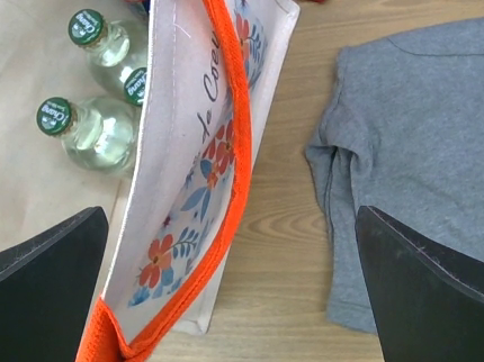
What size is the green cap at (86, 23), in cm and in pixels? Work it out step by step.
Physical size ≈ 2.6 cm
Edges: (86, 9), (86, 45)
Apparent size = 45 − 9 = 36 px
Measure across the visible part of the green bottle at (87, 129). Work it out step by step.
Physical size ≈ 5.4 cm
Edges: (87, 99), (87, 169)
Apparent size = 169 − 99 = 70 px
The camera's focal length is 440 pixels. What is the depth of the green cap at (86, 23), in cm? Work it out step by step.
Depth = focal length × physical size ÷ apparent size = 440 × 2.6 ÷ 36 = 31.8 cm
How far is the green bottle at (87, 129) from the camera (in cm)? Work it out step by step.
Depth = focal length × physical size ÷ apparent size = 440 × 5.4 ÷ 70 = 33.9 cm
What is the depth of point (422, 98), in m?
0.388
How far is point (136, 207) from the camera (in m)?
0.199
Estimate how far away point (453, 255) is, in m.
0.098
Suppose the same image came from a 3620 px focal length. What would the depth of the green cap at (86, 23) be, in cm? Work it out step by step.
Depth = focal length × physical size ÷ apparent size = 3620 × 2.6 ÷ 36 = 261.4 cm
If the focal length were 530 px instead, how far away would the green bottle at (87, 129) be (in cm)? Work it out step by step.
Depth = focal length × physical size ÷ apparent size = 530 × 5.4 ÷ 70 = 40.9 cm
